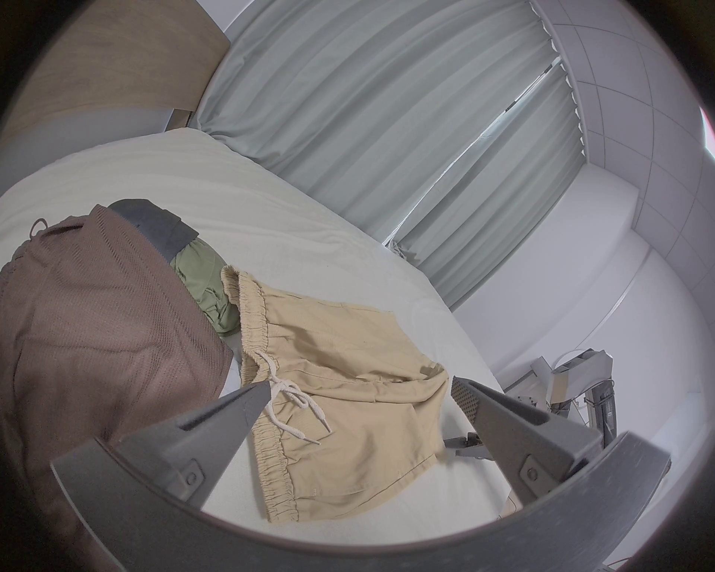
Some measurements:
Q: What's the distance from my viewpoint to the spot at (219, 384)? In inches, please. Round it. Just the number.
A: 6
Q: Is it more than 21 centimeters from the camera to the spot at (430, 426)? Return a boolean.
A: True
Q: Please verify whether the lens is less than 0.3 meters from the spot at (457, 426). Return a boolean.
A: False
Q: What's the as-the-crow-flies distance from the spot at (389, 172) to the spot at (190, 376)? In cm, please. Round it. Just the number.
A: 127
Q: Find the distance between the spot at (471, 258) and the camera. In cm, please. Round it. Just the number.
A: 170
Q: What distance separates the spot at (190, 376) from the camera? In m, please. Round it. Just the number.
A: 0.12
